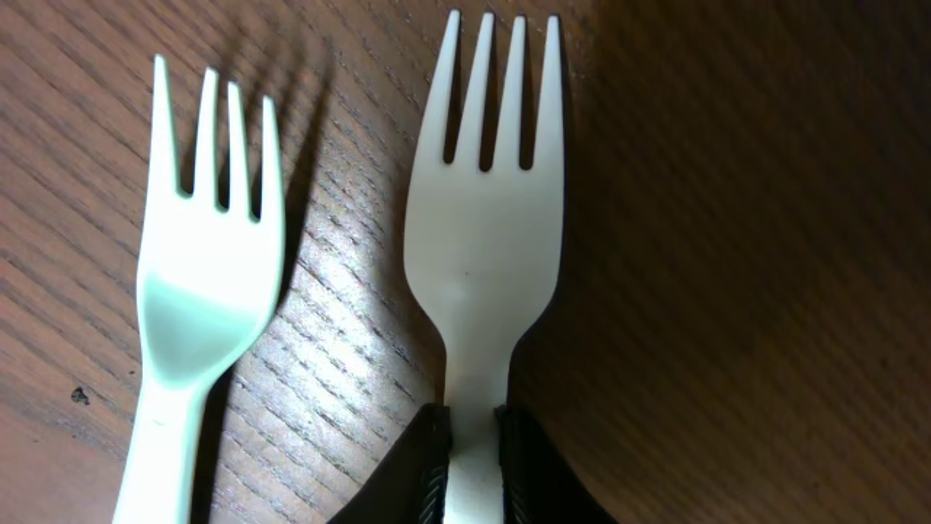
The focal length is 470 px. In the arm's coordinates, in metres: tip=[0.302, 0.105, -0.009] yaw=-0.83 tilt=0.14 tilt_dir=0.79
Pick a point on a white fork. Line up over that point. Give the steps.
White fork: pixel (483, 230)
Where the gripper would land: (464, 429)
Offset right in the picture ≈ 0.003 m
Offset up in the picture ≈ 0.042 m
Picture right, in the arm's axes = (cos(yaw), sin(yaw)) = (cos(-0.83), sin(-0.83)) = (0.675, -0.738)
Picture up, in the arm's axes = (-sin(yaw), cos(yaw)) = (0.738, 0.675)
Move = offset right × picture right + offset up × picture up = 0.003 × (0.675, -0.738) + 0.042 × (0.738, 0.675) = (0.033, 0.026) m
Goal = tip + move = (0.302, 0.105) + (0.033, 0.026) = (0.335, 0.131) m
Length of the move = √(0.033² + 0.026²) = 0.042 m
Lined up already (within 0.02 m)? 0.042 ≥ 0.02, so no
